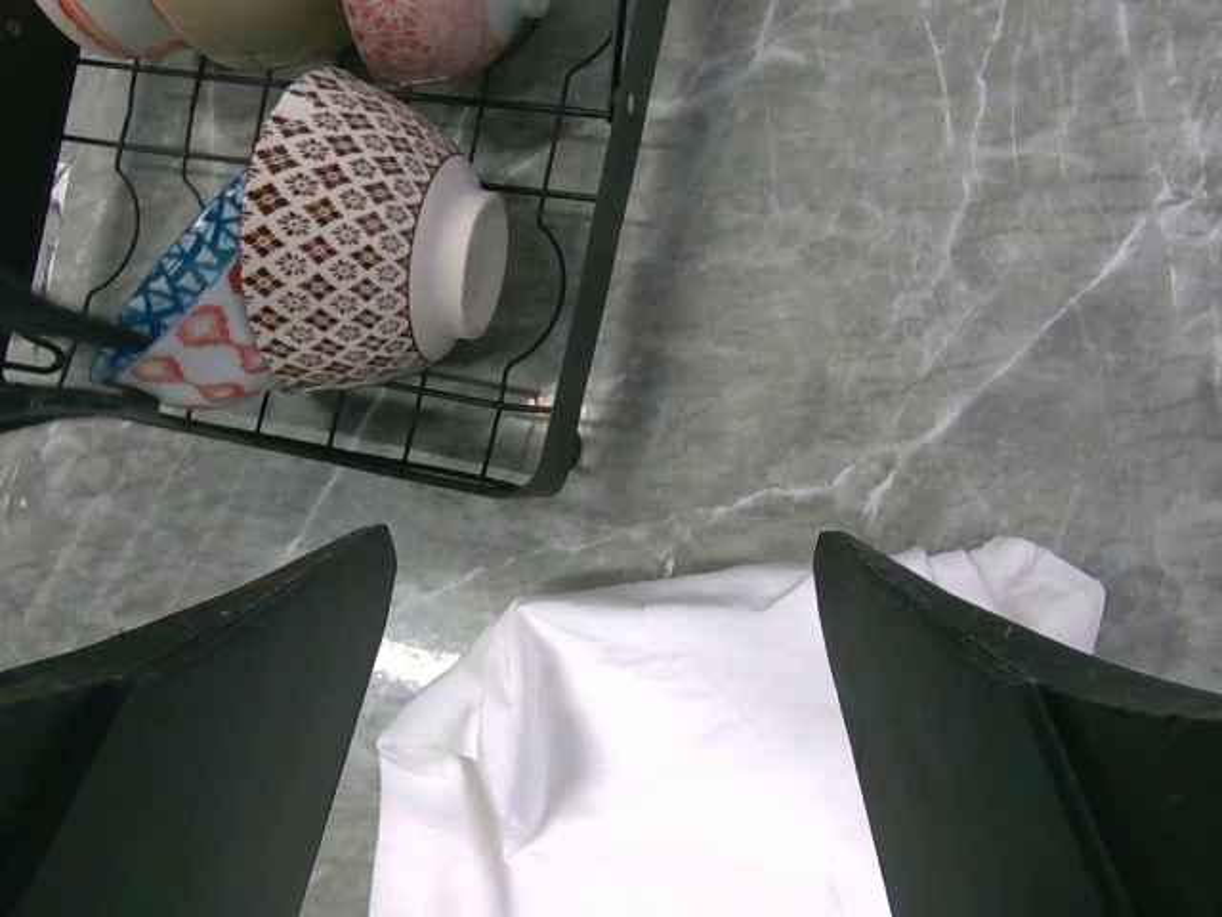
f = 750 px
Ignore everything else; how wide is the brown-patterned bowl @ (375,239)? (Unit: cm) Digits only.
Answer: 9.3
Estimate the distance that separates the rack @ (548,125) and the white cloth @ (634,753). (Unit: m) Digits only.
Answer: 0.277
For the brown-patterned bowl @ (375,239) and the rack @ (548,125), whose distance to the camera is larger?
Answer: rack
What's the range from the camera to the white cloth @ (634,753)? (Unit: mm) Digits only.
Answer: 307
